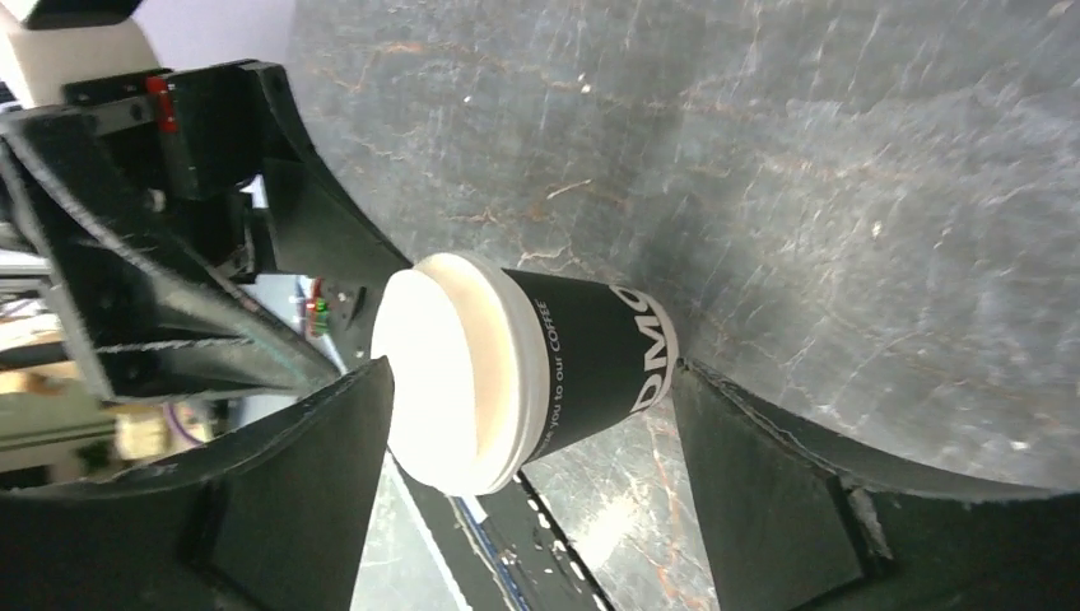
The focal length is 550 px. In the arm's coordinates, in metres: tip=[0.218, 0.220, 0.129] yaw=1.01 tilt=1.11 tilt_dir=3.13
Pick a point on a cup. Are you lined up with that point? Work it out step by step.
Cup: at (534, 355)
Spot straight below the gripper: (740, 344)
Gap right in the picture ≈ -0.019 m
Gap up in the picture ≈ 0.000 m
Picture right, in the arm's axes = (cos(yaw), sin(yaw)) = (cos(1.01), sin(1.01)) = (0.532, 0.847)
Picture up, in the arm's axes = (-sin(yaw), cos(yaw)) = (-0.847, 0.532)
Move = gap right * picture right + gap up * picture up = -0.019 * (0.532, 0.847) + 0.000 * (-0.847, 0.532) = (-0.010, -0.016) m
New position = tip + move = (0.218, 0.220) + (-0.010, -0.016) = (0.208, 0.204) m
Distance to move = sqrt((-0.010)^2 + (-0.016)^2) = 0.019 m
Lined up (within 0.02 m)? 0.019 < 0.02, so yes
